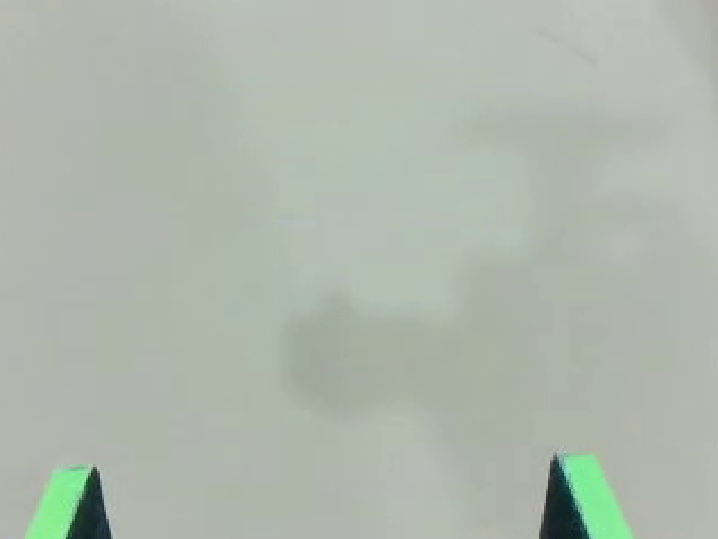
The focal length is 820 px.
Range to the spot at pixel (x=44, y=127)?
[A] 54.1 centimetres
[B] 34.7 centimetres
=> B
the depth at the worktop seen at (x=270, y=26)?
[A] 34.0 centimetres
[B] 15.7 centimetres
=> A
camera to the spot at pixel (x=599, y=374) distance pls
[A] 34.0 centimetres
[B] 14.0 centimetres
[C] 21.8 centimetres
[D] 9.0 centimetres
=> A
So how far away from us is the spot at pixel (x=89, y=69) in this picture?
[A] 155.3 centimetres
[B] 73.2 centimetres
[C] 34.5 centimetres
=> C
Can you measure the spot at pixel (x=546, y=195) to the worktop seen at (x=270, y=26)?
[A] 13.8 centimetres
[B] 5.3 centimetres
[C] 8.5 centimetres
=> A
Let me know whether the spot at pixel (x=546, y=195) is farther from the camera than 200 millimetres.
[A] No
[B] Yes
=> B
